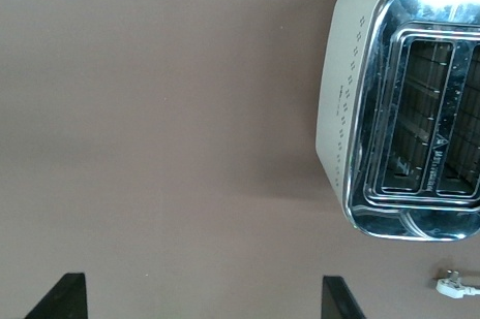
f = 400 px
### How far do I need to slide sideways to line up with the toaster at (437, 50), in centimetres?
right 18.6 centimetres

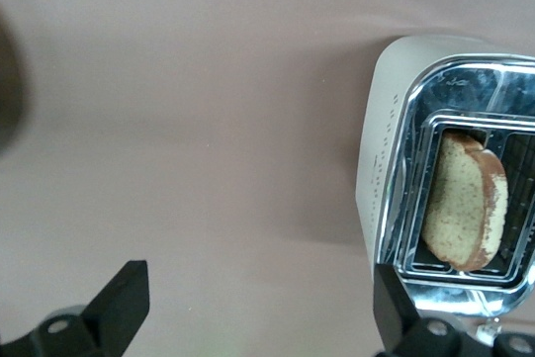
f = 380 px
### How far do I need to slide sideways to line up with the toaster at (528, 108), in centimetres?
right 19.5 centimetres

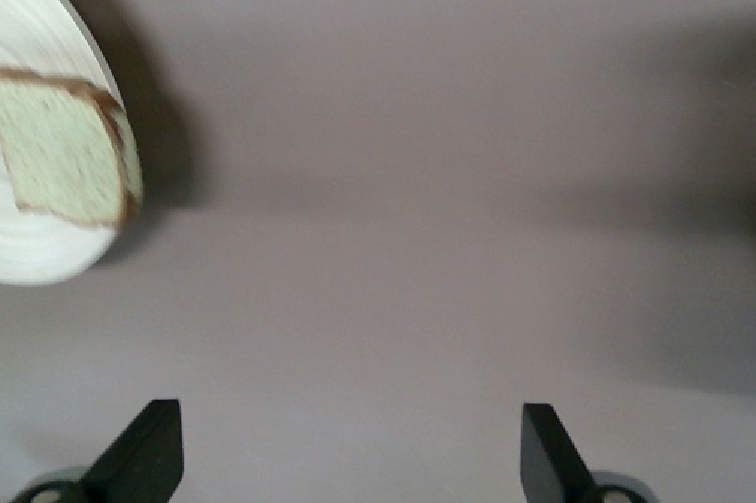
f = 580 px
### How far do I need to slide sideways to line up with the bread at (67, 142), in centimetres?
left 22.0 centimetres

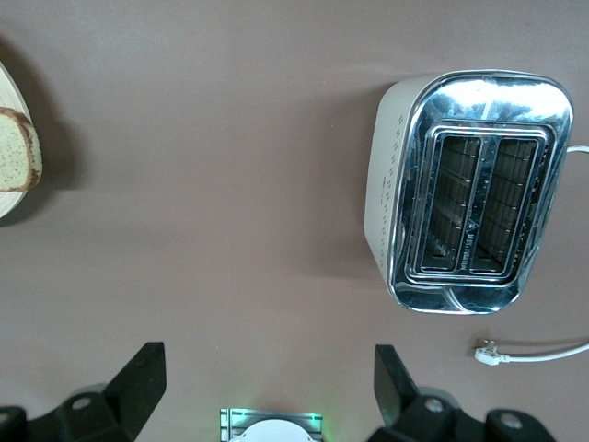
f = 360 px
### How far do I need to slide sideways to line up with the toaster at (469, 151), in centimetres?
right 17.8 centimetres

